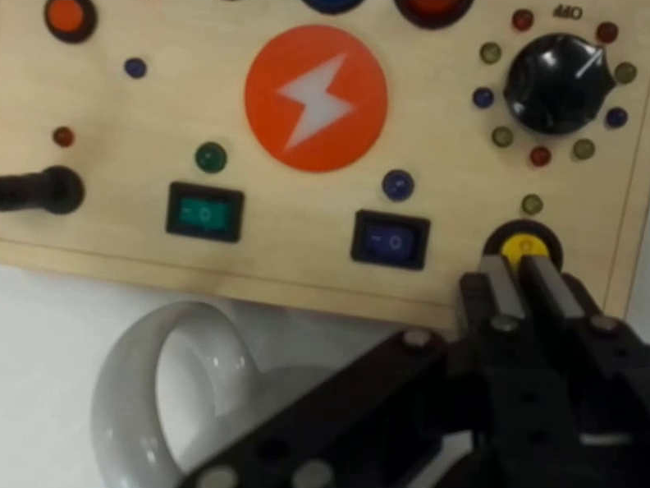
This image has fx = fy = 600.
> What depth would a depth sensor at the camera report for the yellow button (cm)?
17.0 cm
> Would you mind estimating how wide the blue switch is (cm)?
2.1 cm
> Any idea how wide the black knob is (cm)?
2.6 cm
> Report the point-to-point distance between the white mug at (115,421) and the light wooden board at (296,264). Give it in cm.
6.2 cm
